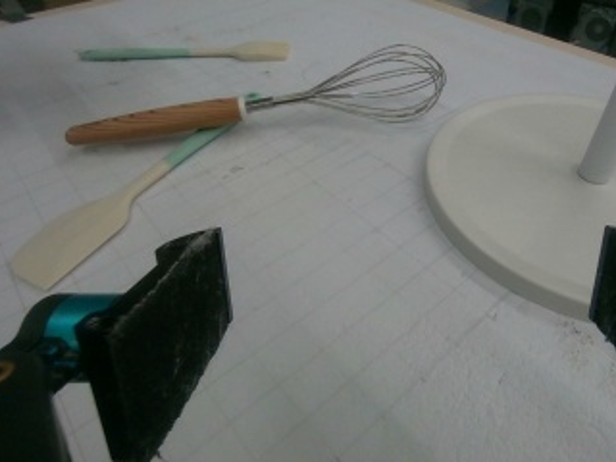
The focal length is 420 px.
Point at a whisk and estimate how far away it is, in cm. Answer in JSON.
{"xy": [387, 89], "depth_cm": 36.3}
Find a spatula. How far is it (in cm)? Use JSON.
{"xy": [81, 230], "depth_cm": 24.0}
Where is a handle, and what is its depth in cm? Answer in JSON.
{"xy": [214, 112], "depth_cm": 29.4}
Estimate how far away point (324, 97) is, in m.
0.342
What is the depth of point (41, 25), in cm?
47.2
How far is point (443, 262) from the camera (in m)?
0.226
